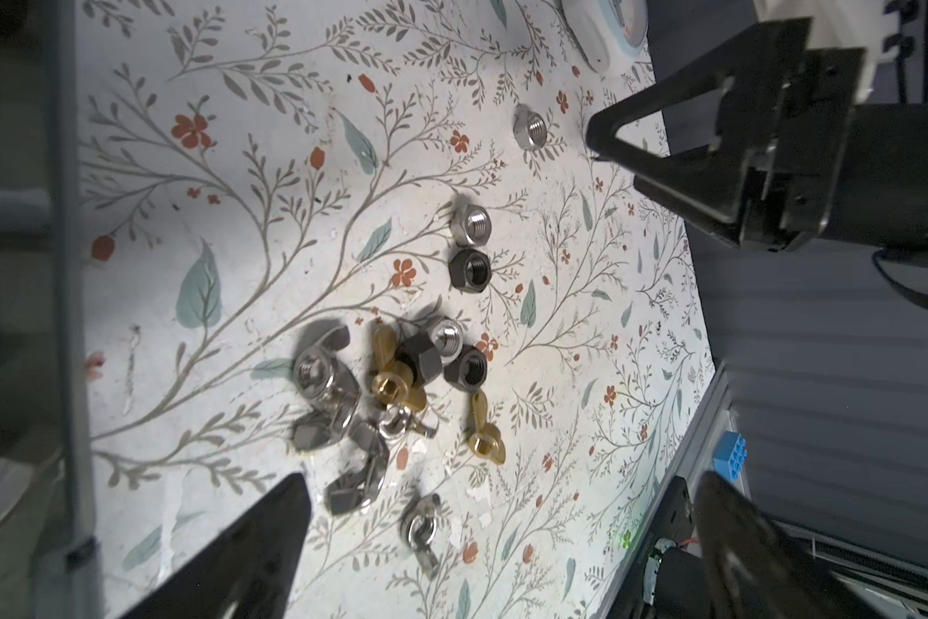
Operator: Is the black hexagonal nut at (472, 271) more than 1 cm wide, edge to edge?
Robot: yep
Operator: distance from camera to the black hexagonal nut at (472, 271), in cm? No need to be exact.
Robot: I'd say 25 cm.
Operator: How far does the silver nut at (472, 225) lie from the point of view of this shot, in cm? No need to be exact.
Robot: 25 cm, roughly.
